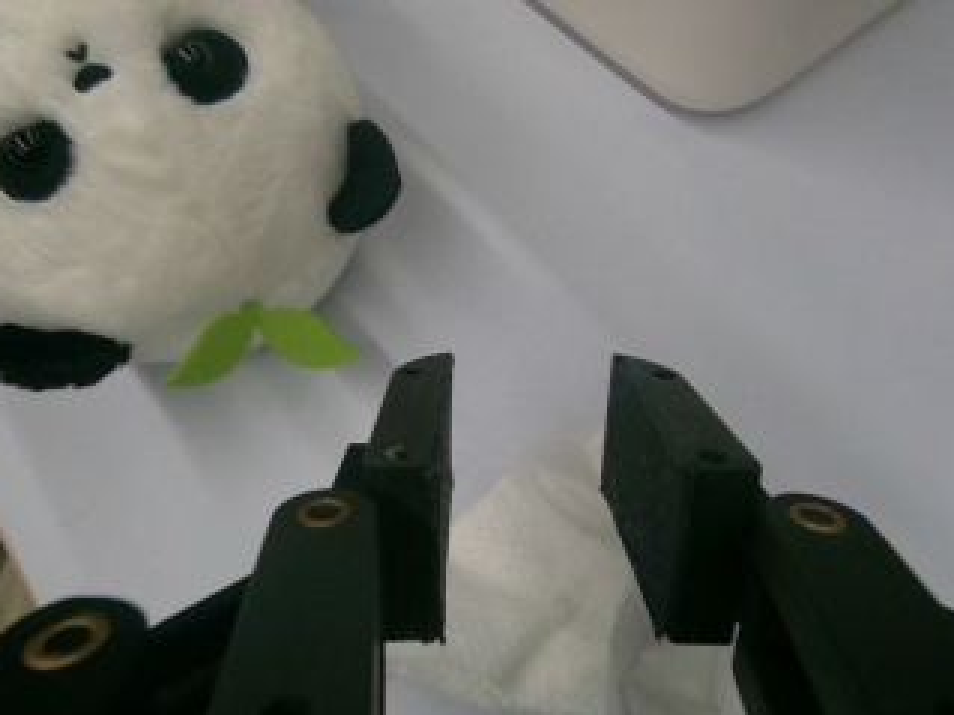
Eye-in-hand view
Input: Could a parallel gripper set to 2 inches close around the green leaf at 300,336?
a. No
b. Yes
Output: b.
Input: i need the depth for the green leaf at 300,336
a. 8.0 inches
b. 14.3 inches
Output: a.
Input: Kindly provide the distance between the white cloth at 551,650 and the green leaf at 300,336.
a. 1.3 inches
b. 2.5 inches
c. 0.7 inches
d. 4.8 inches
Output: d.
